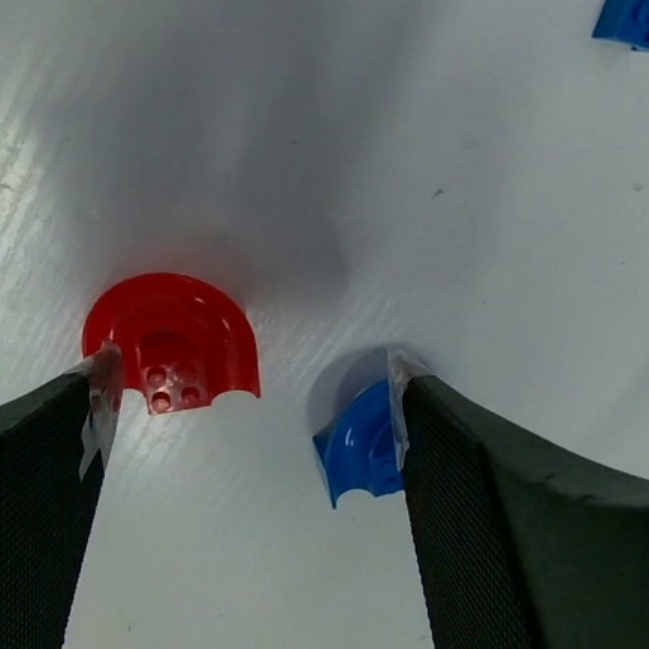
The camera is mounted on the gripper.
Imagine showing someone this image flipped left-to-right; which object would they see farther left, the blue arch located at (x=359, y=443) or the red arch lego located at (x=168, y=361)?
A) the blue arch B) the red arch lego
A
In a mirrored, selfie-style preview of this shot, which way from the red arch lego located at (x=168, y=361) is the blue arch located at (x=359, y=443): left or right?
A) left B) right
A
